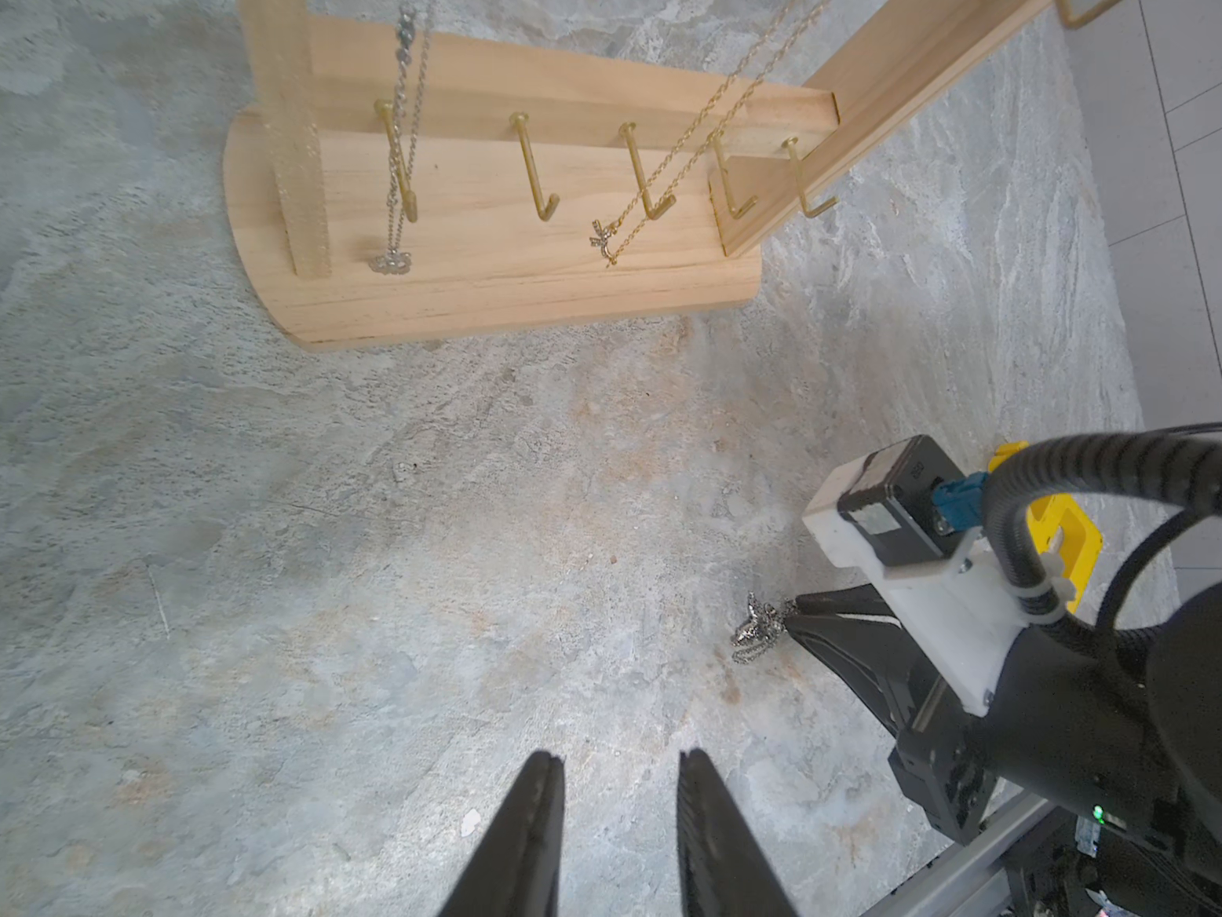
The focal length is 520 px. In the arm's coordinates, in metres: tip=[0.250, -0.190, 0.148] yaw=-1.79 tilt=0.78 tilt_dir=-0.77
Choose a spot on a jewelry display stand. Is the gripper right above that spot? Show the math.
Jewelry display stand: pixel (509, 267)
Going straight down, the gripper lands at: (467, 656)
Error right in the image ≈ 0.008 m
Error up in the image ≈ 0.157 m
Image right, in the arm's axes = (cos(yaw), sin(yaw)) = (cos(-1.79), sin(-1.79)) = (-0.217, -0.976)
Image up, in the arm's axes = (-sin(yaw), cos(yaw)) = (0.976, -0.217)
Move = error right × image right + error up × image up = 0.008 × (-0.217, -0.976) + 0.157 × (0.976, -0.217) = (0.151, -0.042) m
New position = tip + move = (0.250, -0.190) + (0.151, -0.042) = (0.401, -0.232) m
Length of the move = √(0.151² + (-0.042)²) = 0.157 m
Lined up (within 0.02 m)? 0.157 ≥ 0.02, so no
